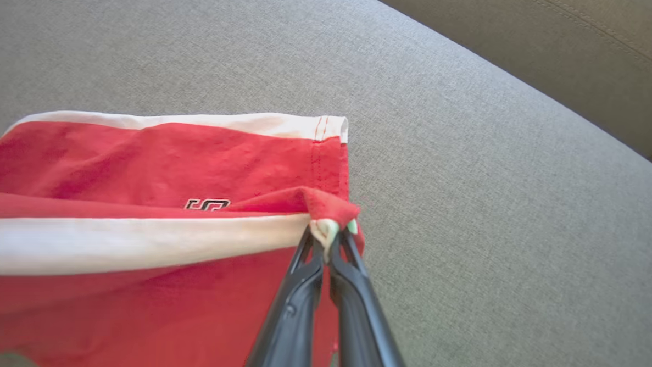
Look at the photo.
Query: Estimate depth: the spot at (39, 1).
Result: approximately 32.6 cm
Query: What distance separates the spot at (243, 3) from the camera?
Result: approximately 30.2 cm
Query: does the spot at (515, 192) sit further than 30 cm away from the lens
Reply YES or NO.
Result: NO
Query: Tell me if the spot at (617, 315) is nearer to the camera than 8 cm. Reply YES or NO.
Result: NO
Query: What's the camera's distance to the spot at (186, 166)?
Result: approximately 19.0 cm
